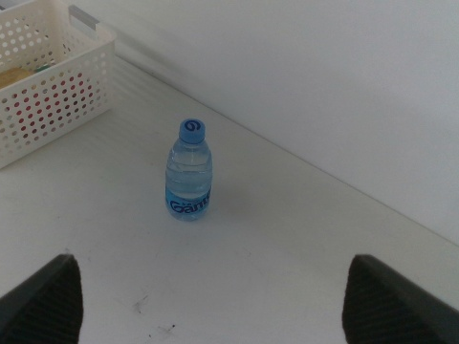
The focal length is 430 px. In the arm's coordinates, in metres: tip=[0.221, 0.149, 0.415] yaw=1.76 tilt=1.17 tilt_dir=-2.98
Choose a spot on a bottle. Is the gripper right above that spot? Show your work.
Bottle: at (188, 161)
Going straight down, the gripper lands: below the picture
Gap right in the picture ~ 0.008 m
Gap up in the picture ~ 0.342 m
Picture right, in the arm's axes = (cos(yaw), sin(yaw)) = (cos(1.76), sin(1.76)) = (-0.188, 0.982)
Picture up, in the arm's axes = (-sin(yaw), cos(yaw)) = (-0.982, -0.188)
Move = gap right * picture right + gap up * picture up = 0.008 * (-0.188, 0.982) + 0.342 * (-0.982, -0.188) = (-0.337, -0.056) m
Goal = tip + move = (0.221, 0.149) + (-0.337, -0.056) = (-0.116, 0.093) m
Distance to move = sqrt((-0.337)**2 + (-0.056)**2) = 0.342 m
Lined up (within 0.02 m)? 0.342 >= 0.02, so no
